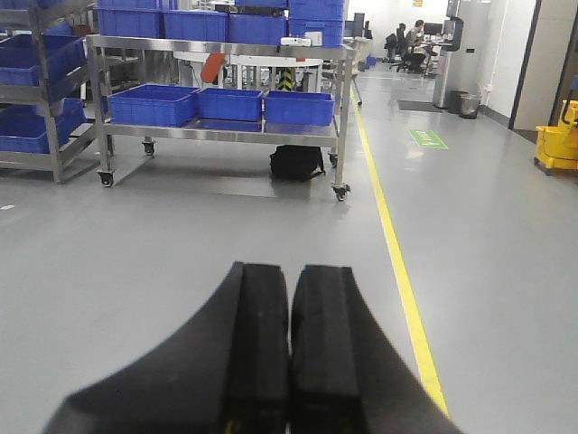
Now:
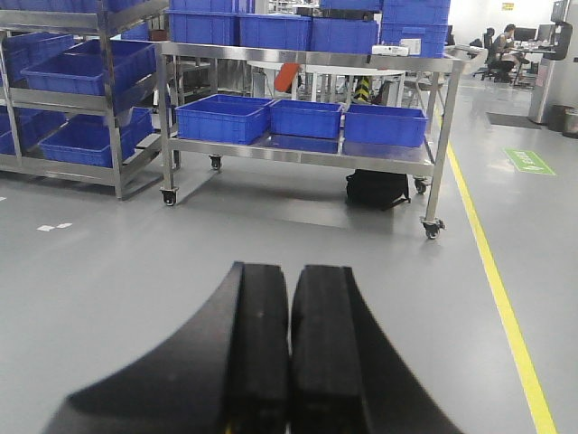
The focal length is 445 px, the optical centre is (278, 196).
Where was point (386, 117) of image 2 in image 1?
[300, 101]
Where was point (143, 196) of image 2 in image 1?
[80, 180]
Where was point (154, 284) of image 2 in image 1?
[98, 257]
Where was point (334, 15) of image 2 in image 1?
[247, 12]
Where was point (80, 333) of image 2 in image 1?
[32, 300]
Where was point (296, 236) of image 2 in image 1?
[228, 210]
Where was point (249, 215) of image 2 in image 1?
[184, 196]
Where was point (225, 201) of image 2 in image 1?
[160, 184]
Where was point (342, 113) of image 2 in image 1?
[262, 98]
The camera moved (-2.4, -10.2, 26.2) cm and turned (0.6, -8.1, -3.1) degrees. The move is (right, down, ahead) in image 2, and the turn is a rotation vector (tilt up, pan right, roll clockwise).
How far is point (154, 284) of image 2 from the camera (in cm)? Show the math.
Same point in image 1: (98, 257)
Lens distortion: small
With the camera's turn undone = (98, 257) rotated by (-0.6, 8.1, 3.1) degrees = (165, 251)
Shift in y = 251 − 284 = -33 px
Pixels from centre = 251 − 196 = 55 px
Depth = (focal length × move down − pixels from centre × move ahead) / shift = (445 × (-10.2) − 55 × 26.2) / (-33) = (-4539 − 1441) / (-33) = -5980 / (-33) = 181.2 cm
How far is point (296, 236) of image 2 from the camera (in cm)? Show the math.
Same point in image 1: (228, 210)
Lens distortion: small
With the camera's turn undone = (228, 210) rotated by (-0.6, 8.1, 3.1) degrees = (290, 214)
Shift in y = 214 − 236 = -22 px
Pixels from centre = 214 − 196 = 18 px
Depth = (focal length × move down − pixels from centre × move ahead) / shift = (445 × (-10.2) − 18 × 26.2) / (-22) = (-4539 − 471.6) / (-22) = -5010.6 / (-22) = 227.8 cm
